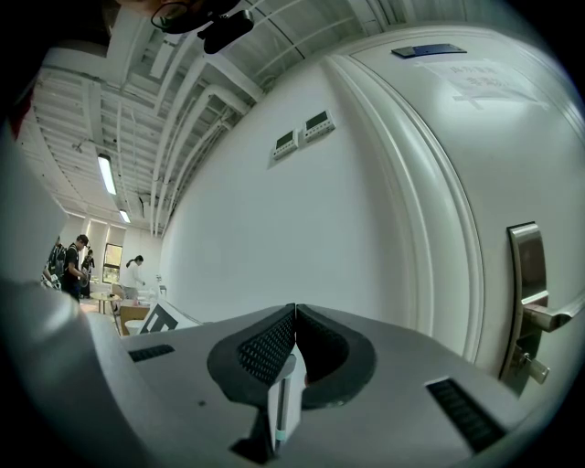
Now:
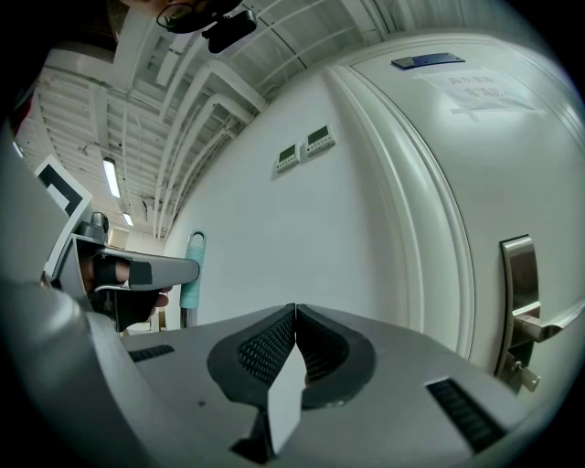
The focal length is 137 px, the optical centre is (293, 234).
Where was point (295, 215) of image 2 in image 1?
[293, 203]
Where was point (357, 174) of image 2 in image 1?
[359, 158]
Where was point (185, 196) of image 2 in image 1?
[181, 190]
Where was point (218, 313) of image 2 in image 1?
[215, 307]
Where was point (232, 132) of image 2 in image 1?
[228, 123]
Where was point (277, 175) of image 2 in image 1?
[274, 162]
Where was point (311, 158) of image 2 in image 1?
[309, 143]
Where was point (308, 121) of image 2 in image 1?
[306, 107]
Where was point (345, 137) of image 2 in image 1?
[344, 122]
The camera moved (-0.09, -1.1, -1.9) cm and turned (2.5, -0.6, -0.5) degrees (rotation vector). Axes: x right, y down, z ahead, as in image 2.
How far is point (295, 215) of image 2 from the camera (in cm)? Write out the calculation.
Match in image 1: (293, 203)
Lens distortion: small
Corrected for the turn = (293, 203) rotated by (-2.5, 0.6, 0.5) degrees = (295, 209)
Parallax in y = 209 − 215 = -6 px, too small to triangulate
Depth by eye ≈ 33.5 cm
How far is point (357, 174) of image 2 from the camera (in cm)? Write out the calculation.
Match in image 1: (359, 158)
Lens distortion: too large to triangulate
Depth by eye ≈ 26.1 cm
